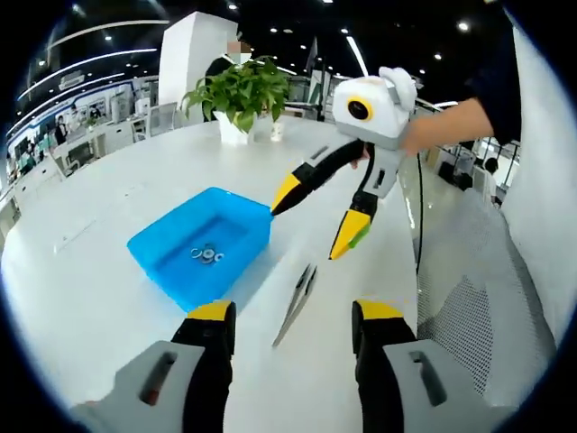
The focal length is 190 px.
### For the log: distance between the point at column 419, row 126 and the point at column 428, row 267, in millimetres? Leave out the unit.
229

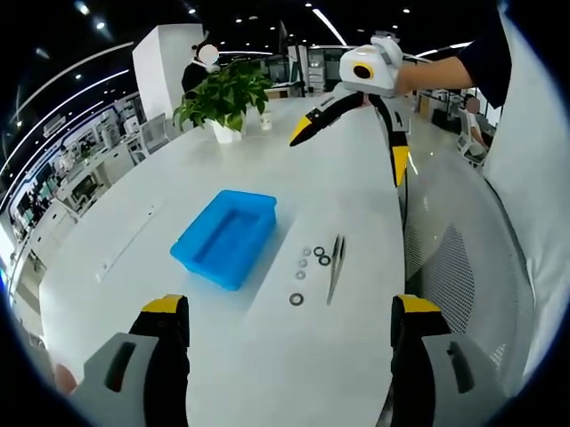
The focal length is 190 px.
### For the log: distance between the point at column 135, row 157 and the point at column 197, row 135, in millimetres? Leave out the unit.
1846

